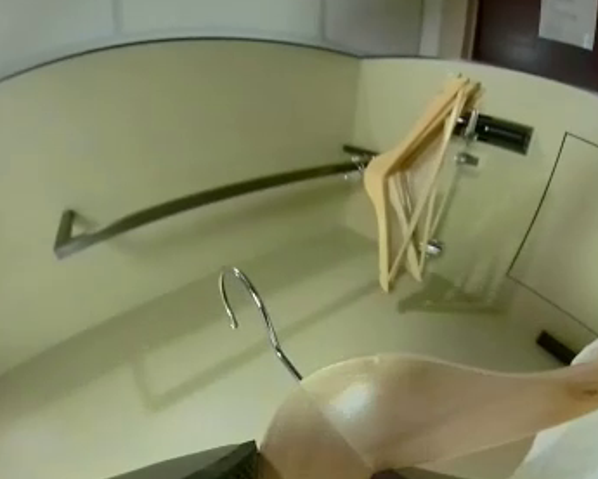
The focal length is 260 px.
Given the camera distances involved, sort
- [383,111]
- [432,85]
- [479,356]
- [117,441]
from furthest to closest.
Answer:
[383,111], [432,85], [479,356], [117,441]

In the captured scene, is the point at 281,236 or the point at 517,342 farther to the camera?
the point at 281,236

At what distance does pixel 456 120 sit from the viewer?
0.439 m

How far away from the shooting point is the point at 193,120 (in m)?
0.570

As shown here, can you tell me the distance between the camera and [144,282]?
0.611 m

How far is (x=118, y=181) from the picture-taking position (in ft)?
1.698

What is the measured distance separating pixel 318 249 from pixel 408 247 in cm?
35.9

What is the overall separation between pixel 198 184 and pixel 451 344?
0.696 metres

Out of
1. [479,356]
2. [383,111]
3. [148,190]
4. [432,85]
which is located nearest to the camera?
[479,356]

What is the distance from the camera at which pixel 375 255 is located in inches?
33.37

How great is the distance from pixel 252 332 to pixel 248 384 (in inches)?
5.41

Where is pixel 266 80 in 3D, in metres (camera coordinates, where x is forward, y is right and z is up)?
(0.627, -0.080, 0.388)

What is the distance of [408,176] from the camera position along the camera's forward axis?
0.560 metres

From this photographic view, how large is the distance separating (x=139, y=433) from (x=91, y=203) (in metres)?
0.465

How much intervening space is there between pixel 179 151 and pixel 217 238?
0.236 metres

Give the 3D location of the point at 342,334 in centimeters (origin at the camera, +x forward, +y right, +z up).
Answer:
(54.0, 9.5, -20.4)

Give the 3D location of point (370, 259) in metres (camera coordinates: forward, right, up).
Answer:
(0.829, 0.228, -0.059)

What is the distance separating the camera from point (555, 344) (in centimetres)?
44.6

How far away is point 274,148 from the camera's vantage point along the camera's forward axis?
0.710 m

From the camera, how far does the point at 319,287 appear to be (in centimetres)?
69.7

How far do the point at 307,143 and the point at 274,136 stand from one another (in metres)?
0.107

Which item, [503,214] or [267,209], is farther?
[267,209]
